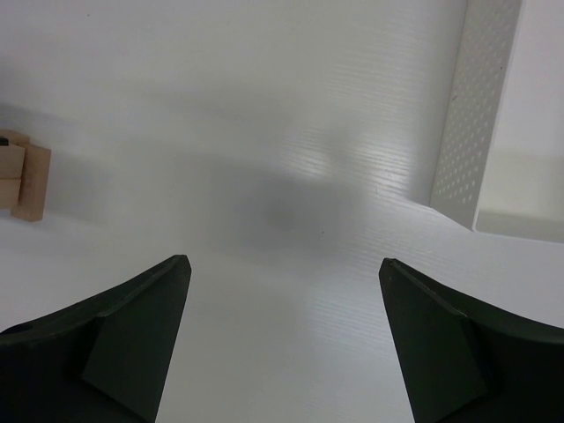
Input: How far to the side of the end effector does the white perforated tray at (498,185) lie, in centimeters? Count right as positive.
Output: 18.2
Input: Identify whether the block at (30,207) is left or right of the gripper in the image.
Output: left
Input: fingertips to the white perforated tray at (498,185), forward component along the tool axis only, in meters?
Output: 0.128
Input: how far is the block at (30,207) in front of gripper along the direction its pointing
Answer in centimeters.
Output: 15.2
